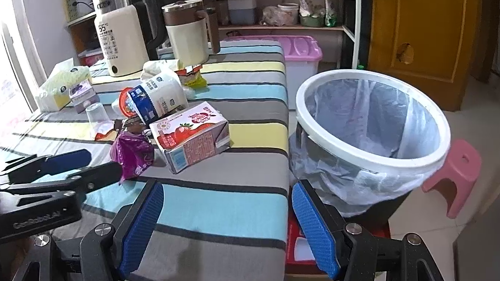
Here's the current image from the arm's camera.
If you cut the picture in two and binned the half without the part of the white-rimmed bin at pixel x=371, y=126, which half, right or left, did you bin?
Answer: Left
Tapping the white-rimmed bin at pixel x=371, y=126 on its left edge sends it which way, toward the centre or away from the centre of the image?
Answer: Away from the centre
